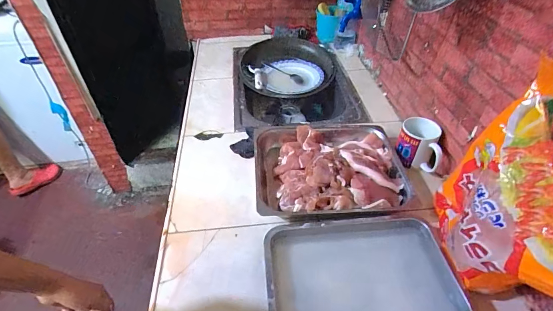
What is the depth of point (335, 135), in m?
0.641
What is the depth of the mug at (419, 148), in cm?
71.5
